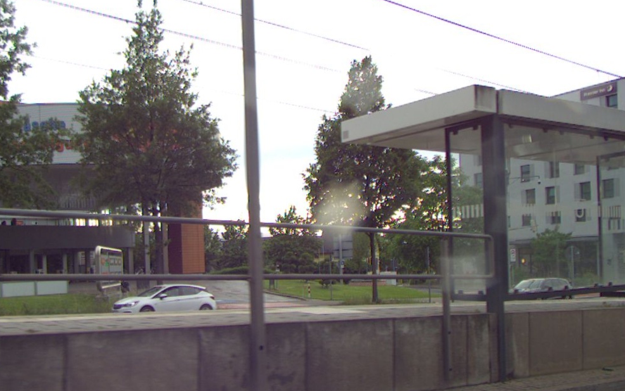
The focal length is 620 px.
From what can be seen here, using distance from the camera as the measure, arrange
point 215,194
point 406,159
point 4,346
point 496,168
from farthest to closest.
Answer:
1. point 406,159
2. point 215,194
3. point 496,168
4. point 4,346

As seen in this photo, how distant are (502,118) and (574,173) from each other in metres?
72.1

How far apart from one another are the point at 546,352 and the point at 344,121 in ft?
13.4

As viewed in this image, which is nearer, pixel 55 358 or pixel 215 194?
pixel 55 358

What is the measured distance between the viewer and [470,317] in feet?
25.1

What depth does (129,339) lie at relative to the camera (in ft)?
16.1

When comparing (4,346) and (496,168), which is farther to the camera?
(496,168)

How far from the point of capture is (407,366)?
6977 millimetres

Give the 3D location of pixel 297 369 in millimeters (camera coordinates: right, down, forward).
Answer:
(-140, 1611, 5961)

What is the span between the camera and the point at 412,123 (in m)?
8.75

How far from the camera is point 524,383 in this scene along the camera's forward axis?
7440 millimetres

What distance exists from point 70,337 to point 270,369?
77.1 inches

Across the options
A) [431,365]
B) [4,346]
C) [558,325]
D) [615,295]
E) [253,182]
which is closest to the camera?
[4,346]

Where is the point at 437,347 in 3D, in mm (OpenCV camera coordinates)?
(1393, 1665, 7250)

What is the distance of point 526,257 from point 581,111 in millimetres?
74250

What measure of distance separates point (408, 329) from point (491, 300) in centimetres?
151

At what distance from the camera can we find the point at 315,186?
37.1 meters

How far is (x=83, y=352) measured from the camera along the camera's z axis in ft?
15.2

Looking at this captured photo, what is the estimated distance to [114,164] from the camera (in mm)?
29838

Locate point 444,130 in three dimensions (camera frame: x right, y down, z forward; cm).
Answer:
(169, -79, 870)

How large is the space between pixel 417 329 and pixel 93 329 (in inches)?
148

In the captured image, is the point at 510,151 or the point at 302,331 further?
the point at 510,151

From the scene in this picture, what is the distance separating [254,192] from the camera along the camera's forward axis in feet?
18.9
